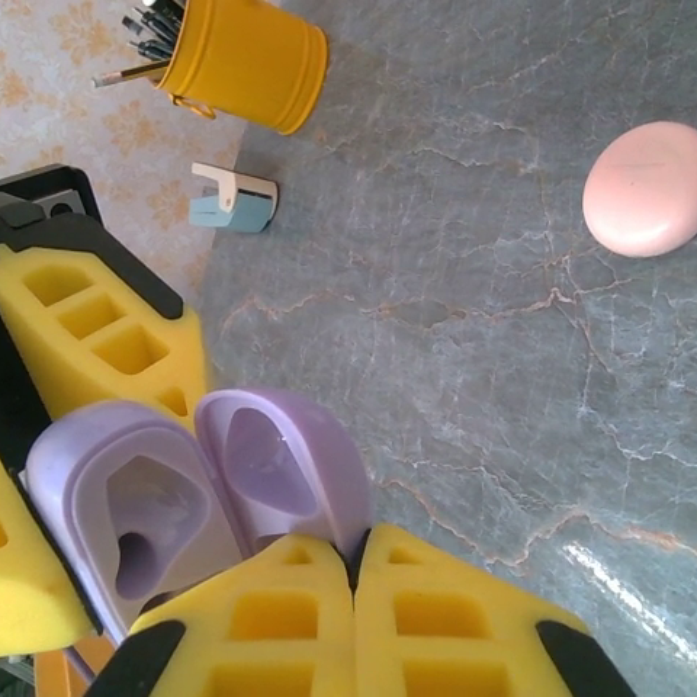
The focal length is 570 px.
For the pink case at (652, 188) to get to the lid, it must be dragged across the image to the left.
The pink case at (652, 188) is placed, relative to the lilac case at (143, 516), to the right in this shot.
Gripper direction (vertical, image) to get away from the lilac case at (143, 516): down.
